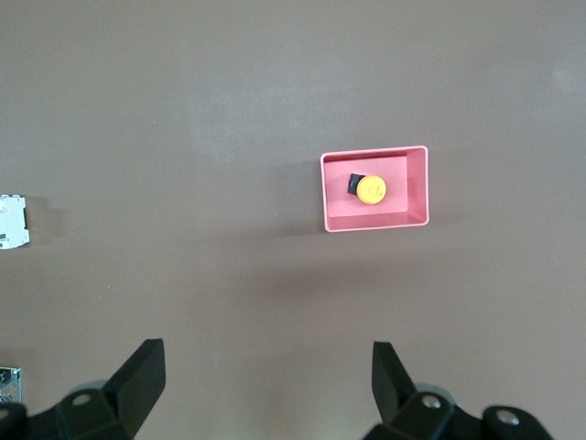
Measured from the fingertips, the pink bin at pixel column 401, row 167 is 44.3cm away.
Measured from the fingertips, the yellow button is 34.1cm away.
